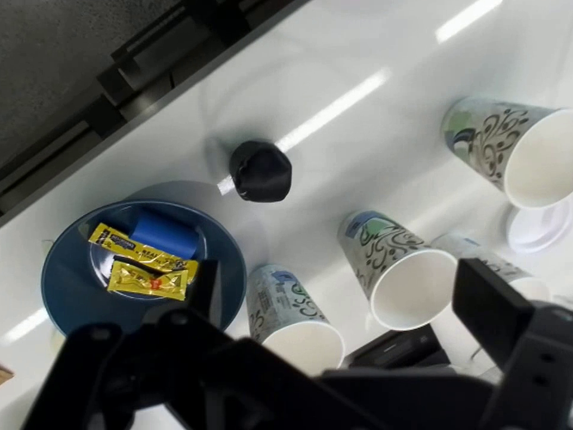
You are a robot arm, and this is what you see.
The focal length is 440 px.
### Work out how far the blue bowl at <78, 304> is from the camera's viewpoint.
Its depth is about 40.0 centimeters.

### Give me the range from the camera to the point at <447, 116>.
Roughly 45.0 centimeters from the viewpoint.

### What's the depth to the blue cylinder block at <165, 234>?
39.9 centimeters or so.

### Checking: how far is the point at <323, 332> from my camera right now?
The point at <323, 332> sits about 39.4 centimeters away.

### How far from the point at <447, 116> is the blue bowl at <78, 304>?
Close to 40.4 centimeters.

